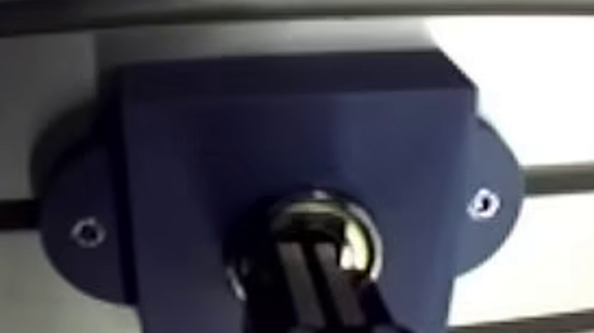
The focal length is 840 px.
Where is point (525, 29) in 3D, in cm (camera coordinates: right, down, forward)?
(5.6, -3.3, 19.7)

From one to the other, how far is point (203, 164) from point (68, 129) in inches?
1.51

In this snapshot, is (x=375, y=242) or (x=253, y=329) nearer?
(x=253, y=329)

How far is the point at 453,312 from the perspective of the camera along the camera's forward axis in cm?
23.2

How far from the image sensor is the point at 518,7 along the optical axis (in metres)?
0.198

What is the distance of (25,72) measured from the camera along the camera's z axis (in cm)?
18.0

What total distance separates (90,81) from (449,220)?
0.087 meters

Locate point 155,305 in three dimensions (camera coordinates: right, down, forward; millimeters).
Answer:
(-31, 31, 183)

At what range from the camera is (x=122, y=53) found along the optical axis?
18.3cm

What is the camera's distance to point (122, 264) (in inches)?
7.47

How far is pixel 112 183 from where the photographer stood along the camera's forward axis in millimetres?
186

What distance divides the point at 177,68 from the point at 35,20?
1.38 inches

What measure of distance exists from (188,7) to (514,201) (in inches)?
3.66

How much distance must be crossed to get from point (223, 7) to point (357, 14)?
0.101 ft

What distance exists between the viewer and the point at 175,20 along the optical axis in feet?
0.603

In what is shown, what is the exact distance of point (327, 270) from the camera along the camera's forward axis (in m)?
0.164

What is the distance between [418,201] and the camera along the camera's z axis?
0.184 meters

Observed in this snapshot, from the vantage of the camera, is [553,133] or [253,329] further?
[553,133]

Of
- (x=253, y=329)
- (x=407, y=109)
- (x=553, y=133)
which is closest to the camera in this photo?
(x=253, y=329)

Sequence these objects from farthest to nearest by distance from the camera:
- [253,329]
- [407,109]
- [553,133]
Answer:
[553,133] → [407,109] → [253,329]

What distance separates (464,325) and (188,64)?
11.5 centimetres

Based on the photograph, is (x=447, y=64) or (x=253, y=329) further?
(x=447, y=64)

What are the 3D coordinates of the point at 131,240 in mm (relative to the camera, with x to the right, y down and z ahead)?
(-36, 16, 182)
